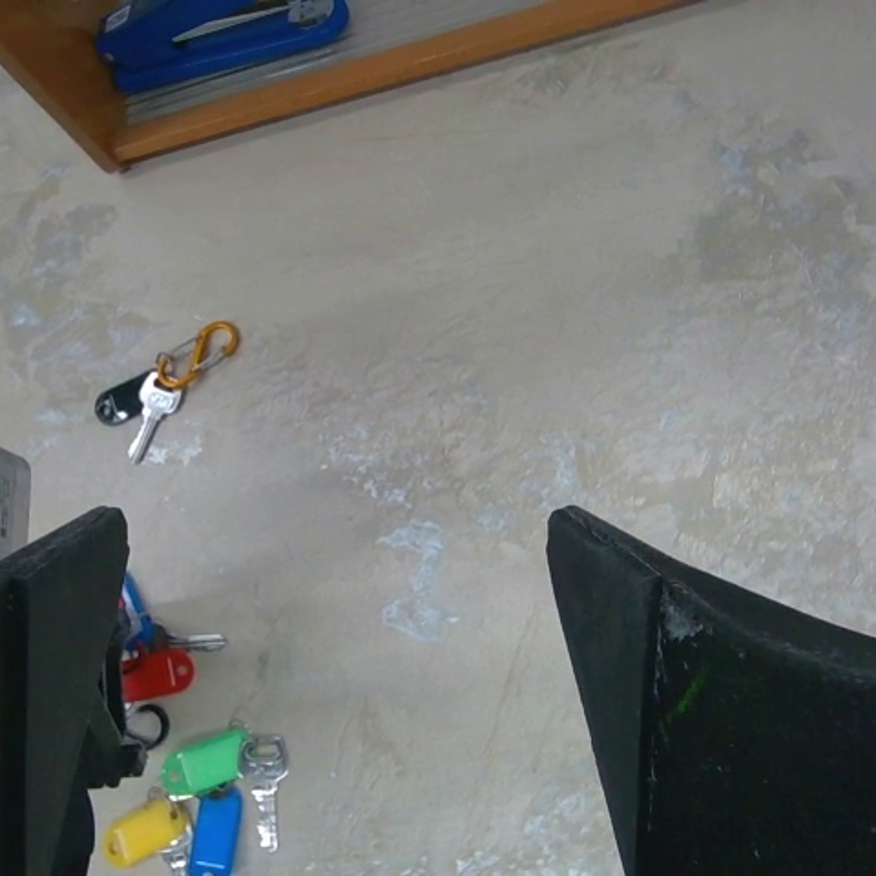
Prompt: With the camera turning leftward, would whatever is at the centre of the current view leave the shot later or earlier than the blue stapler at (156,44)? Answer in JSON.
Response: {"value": "earlier"}

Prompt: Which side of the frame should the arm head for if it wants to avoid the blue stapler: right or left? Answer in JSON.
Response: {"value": "right"}

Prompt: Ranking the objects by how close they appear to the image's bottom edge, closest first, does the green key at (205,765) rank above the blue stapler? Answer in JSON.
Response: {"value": "yes"}

